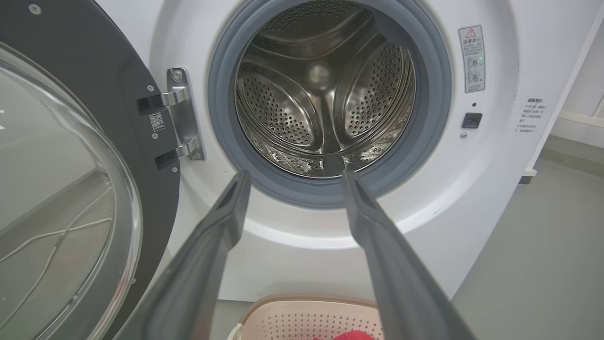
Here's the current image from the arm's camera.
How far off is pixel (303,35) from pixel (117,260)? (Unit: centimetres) 62.2 cm
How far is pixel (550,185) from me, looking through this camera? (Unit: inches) 39.5 in
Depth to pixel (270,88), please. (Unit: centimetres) 70.5 cm
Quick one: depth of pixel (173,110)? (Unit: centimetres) 33.6 cm
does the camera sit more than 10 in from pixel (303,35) Yes
